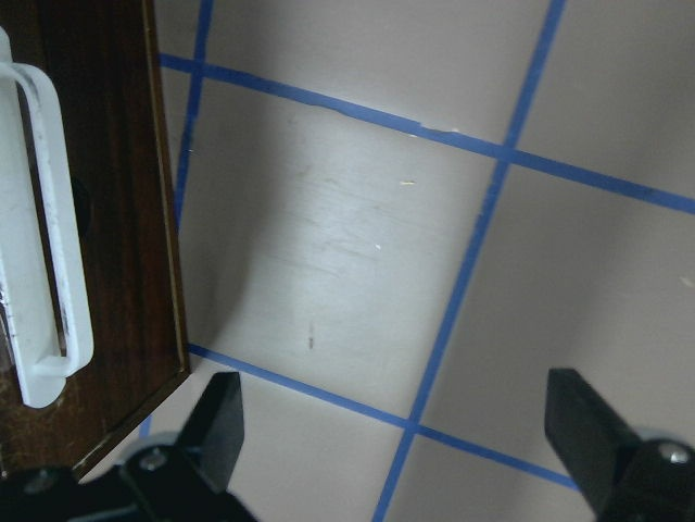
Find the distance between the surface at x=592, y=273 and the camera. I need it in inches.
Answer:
Looks like 14.4 in.
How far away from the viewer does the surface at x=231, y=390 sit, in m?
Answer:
Maybe 0.133 m.
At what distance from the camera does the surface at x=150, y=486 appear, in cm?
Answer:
It's roughly 9.1 cm from the lens.
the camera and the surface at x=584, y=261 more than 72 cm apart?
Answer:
no
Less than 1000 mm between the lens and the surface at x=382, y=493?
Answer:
yes
